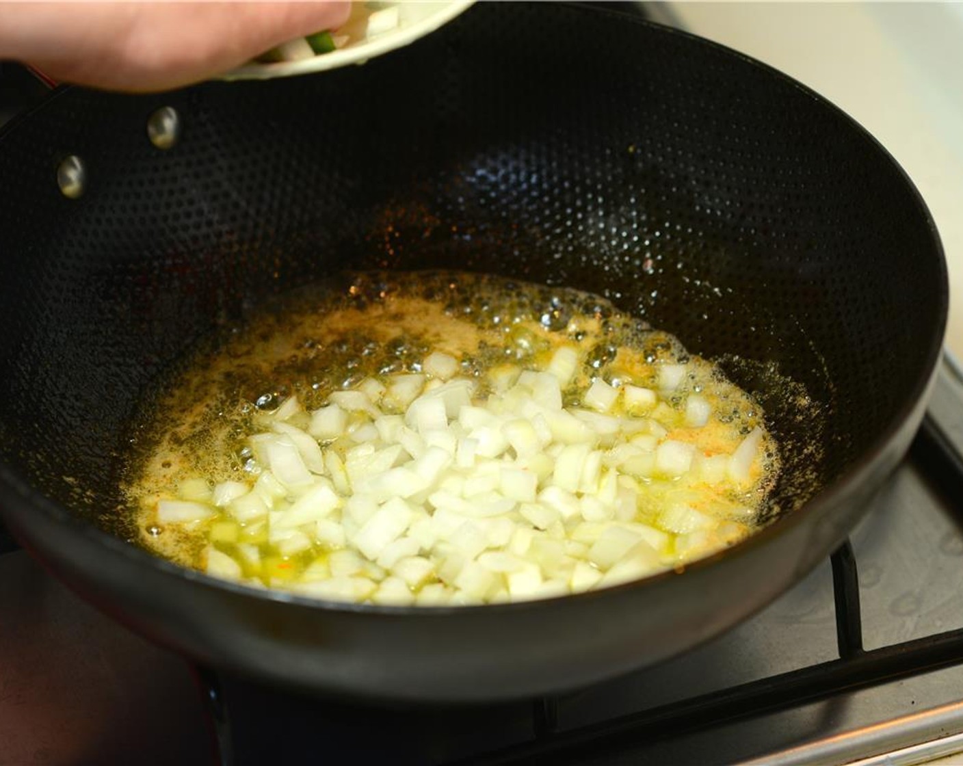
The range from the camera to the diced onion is 492mm.
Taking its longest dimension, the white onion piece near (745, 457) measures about 18mm.
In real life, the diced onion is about 185mm long.
